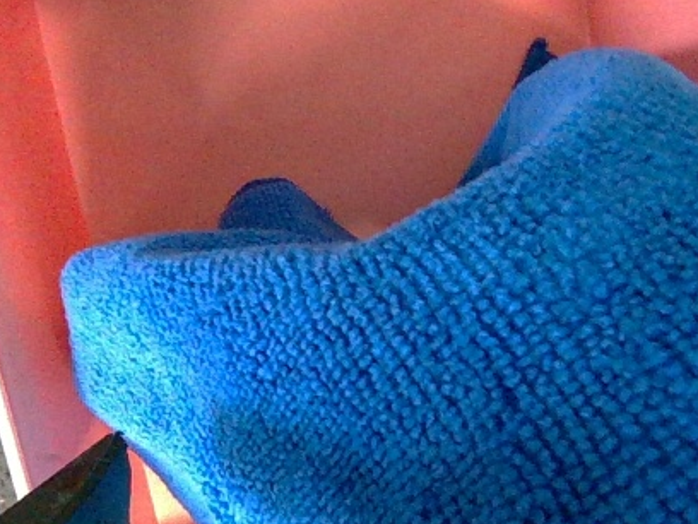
I need to line up with the blue fluffy towel located at <553, 398>. How far sideways? [cm]
right: 1.3
If the end effector wanted to touch the salmon-pink bin located at <310, 55>, how should it shift along each of its own axes? [cm]
left: 2.2, up: 2.3, forward: 19.2
Should the gripper go up or down in the onboard camera view so it's aimed squarely at the blue fluffy towel located at <553, 398>?
up
How far off is the blue fluffy towel located at <553, 398> from whoever took this picture? [cm] Digits only.
6.8
